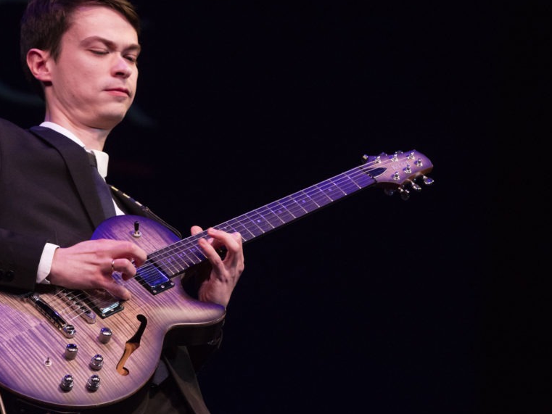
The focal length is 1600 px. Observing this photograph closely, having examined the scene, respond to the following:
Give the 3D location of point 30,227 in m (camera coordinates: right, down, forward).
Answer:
(-0.69, 0.06, 4.45)

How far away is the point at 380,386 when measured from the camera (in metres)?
9.29

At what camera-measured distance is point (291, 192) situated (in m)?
9.00

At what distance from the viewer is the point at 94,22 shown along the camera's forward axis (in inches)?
210

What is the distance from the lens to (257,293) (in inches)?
344

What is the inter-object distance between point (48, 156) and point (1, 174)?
0.23 m

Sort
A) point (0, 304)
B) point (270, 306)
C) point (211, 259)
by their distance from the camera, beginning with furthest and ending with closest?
point (270, 306), point (211, 259), point (0, 304)

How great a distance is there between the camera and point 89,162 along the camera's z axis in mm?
4890

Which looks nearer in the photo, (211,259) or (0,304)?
(0,304)

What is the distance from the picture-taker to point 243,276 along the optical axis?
866 centimetres

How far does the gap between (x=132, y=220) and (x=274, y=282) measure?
4156mm

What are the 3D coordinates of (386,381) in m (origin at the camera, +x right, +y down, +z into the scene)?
(0.65, 1.02, 9.34)

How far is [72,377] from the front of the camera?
12.2ft

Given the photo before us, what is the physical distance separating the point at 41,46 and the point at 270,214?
990mm

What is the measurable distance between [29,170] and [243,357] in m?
4.06

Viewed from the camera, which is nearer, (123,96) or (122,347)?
(122,347)

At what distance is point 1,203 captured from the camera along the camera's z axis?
4492mm

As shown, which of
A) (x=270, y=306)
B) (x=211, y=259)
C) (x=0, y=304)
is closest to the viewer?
(x=0, y=304)

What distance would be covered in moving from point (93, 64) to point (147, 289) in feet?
3.58

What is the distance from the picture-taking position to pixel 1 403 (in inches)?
142

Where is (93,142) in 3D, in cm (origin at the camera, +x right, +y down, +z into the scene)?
(-61, -22, 532)

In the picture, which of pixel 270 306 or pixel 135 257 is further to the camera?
pixel 270 306

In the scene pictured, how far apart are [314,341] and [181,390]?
4.59m
